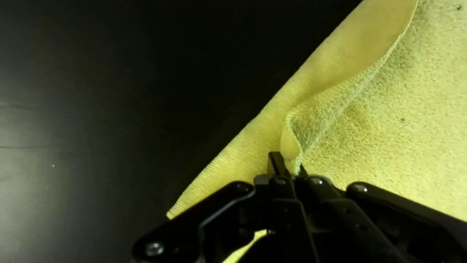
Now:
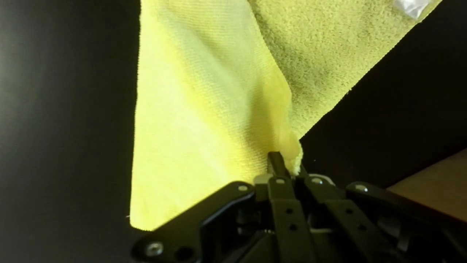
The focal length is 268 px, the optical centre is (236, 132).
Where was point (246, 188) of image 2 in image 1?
on the gripper
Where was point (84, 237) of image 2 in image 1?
out of view
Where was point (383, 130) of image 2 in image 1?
out of view
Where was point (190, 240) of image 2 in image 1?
on the gripper
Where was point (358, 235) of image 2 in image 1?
on the gripper
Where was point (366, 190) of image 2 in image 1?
on the gripper
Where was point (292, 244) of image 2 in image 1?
on the gripper
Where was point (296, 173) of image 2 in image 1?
on the gripper
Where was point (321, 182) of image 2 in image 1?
on the gripper
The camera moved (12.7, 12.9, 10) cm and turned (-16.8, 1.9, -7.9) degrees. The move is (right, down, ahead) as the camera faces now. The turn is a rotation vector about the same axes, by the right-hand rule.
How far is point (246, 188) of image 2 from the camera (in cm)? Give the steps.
Match in image 1: it moves with the camera, so can't triangulate
Estimated depth: about 12.1 cm
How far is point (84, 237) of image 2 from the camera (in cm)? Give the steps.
Match in image 1: out of view, so can't triangulate
Estimated depth: about 28.8 cm
